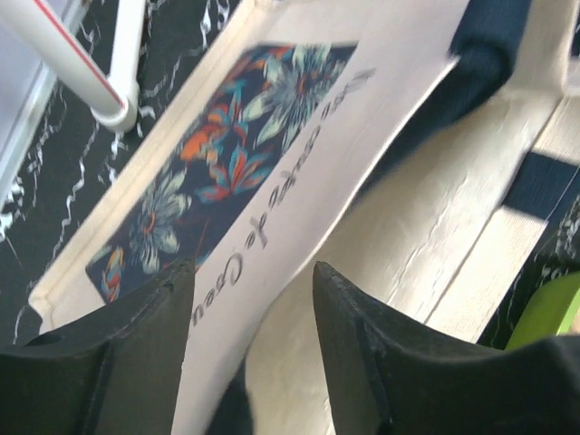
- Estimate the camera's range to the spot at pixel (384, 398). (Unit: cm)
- about 6.7 centimeters
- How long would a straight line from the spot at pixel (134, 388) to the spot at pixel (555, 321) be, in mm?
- about 406 millimeters
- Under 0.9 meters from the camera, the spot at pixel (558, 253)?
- yes
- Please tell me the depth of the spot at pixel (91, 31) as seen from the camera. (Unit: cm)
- about 38.5 centimeters
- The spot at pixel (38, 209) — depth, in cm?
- about 37.1 centimeters
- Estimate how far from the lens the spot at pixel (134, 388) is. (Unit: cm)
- about 7.6 centimeters
